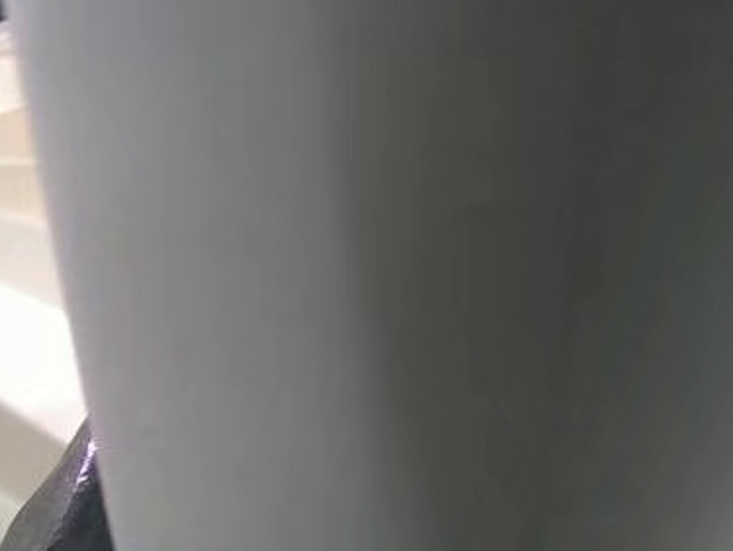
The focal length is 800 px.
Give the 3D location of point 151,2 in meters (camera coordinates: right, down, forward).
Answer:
(-0.012, -0.015, 0.043)

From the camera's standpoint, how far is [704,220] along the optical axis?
0.045 meters

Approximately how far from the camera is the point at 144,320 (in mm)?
52

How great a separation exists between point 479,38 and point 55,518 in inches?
1.89

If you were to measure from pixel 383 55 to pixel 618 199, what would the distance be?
15mm

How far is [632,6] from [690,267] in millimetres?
15

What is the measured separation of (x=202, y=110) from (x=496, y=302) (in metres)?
0.020

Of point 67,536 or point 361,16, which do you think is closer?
point 361,16

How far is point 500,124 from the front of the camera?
0.041 m

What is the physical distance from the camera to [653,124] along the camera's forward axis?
0.042m

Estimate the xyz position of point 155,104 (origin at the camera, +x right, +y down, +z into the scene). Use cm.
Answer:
(-1.2, -1.0, 4.5)

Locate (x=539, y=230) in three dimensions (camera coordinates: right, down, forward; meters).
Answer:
(0.009, -0.002, 0.043)

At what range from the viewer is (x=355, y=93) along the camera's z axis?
0.133ft

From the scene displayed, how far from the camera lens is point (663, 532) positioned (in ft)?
0.180

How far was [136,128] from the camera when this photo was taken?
0.152ft

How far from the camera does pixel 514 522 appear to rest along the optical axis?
5.2cm

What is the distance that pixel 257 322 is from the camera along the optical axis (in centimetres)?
4.7

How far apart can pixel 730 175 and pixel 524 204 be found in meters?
0.011
